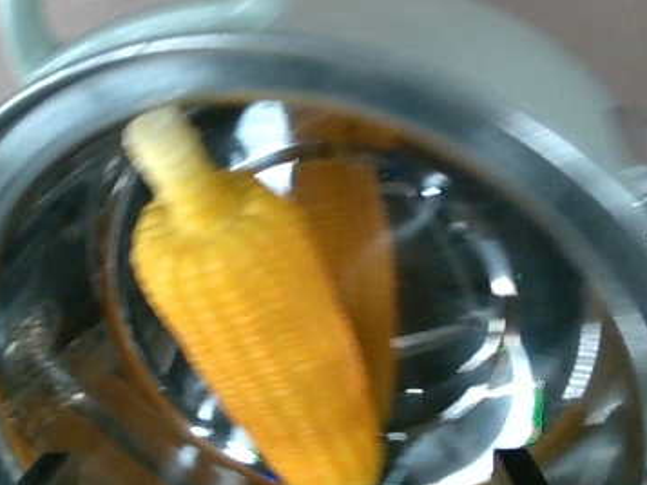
Prompt: What distance separates the corn located at [225, 259] from the camera in millimetres?
Response: Roughly 204 mm from the viewpoint.

Prompt: Grasp planning: width of the corn located at [225, 259] in millimetres?
Response: Around 51 mm across.

